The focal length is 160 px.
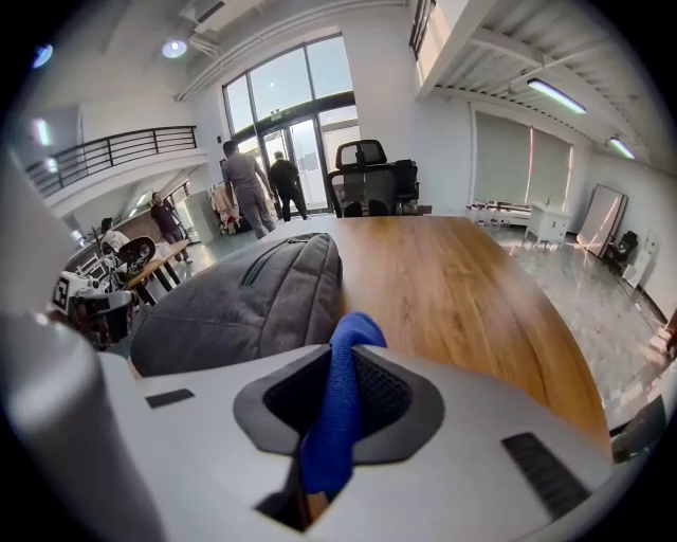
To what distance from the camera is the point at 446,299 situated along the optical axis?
0.939 ft

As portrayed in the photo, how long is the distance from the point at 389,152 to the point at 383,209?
263.9 cm

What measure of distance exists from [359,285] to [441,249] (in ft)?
0.976

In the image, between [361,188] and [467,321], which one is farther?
[361,188]

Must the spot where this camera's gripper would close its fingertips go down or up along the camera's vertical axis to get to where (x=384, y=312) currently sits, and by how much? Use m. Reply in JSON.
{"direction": "down", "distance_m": 0.034}

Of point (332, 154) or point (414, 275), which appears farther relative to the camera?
point (332, 154)

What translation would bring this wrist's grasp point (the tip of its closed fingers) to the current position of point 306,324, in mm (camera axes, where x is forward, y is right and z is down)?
(49, -28, 6)

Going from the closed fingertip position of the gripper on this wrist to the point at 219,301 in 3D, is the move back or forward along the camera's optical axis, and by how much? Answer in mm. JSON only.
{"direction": "forward", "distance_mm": 30}

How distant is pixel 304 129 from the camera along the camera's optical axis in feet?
10.345

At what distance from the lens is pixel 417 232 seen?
0.567 m

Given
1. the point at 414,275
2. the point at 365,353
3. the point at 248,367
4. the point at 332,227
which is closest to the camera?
the point at 248,367

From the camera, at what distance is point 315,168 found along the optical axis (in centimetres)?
364.1

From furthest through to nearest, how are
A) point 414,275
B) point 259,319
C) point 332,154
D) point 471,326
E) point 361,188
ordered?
point 332,154 → point 361,188 → point 414,275 → point 471,326 → point 259,319

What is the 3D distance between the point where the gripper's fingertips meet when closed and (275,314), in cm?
6.6

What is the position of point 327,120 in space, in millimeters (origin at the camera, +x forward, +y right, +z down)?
(2932, -299, -3411)

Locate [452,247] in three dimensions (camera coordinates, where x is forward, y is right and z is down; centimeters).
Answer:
(44.5, 35.6, -6.2)

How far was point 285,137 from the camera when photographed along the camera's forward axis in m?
3.295

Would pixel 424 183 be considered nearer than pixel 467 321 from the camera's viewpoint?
No

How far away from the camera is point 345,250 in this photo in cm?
52.0

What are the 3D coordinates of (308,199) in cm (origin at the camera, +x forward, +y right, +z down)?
(415.6, -87.8, -184.9)

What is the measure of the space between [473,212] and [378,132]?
100.32 inches

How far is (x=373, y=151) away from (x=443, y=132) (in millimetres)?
2834

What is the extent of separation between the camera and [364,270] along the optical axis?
0.411 meters

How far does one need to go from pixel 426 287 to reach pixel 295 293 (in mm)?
283

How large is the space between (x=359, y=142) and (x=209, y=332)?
124.9cm

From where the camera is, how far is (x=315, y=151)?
11.173 ft

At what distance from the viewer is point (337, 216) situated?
1175 millimetres
